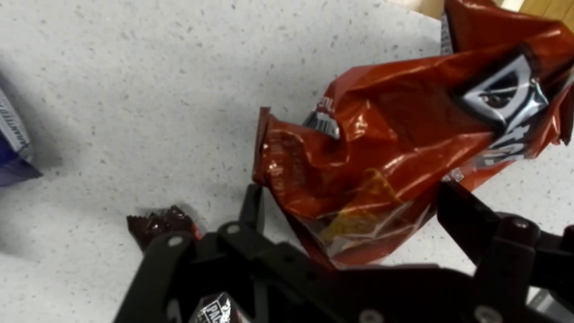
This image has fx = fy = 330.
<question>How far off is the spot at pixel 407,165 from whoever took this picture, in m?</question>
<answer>About 0.130 m</answer>
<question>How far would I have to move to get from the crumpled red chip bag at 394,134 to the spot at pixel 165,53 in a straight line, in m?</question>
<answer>About 0.119 m</answer>
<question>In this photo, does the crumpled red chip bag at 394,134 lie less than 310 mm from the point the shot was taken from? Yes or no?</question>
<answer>Yes</answer>
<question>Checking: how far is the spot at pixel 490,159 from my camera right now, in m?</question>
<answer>About 0.137 m</answer>
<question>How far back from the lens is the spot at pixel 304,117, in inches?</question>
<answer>About 7.0 in</answer>
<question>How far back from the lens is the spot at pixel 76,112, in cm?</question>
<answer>About 18.0 cm</answer>
